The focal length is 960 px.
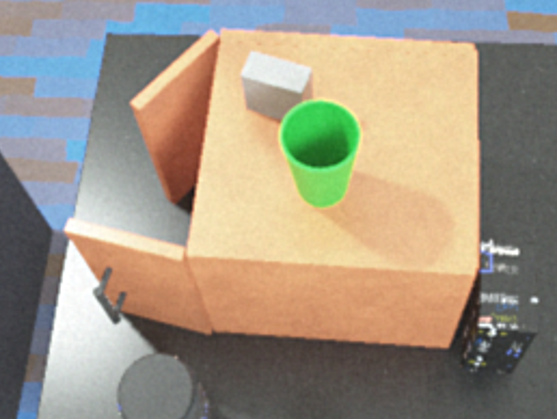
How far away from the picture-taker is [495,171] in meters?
1.261

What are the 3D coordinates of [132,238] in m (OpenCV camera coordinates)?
(-0.145, 0.028, 0.972)

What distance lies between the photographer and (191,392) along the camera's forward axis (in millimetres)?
1026

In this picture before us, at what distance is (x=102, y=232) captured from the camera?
0.976 m

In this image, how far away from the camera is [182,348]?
1.193 metres

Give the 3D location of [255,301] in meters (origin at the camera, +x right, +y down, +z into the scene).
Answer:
(-0.024, 0.100, 1.076)

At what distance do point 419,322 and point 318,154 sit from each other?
0.247 m

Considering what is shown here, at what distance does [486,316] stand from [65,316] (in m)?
0.521

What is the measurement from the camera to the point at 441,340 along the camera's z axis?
1148mm

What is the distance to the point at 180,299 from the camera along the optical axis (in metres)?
1.088

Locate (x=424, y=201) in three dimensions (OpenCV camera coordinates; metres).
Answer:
(0.147, -0.007, 0.970)

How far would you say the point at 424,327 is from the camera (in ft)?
3.632

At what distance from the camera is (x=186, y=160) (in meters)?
1.207

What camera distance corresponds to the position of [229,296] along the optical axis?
42.14 inches
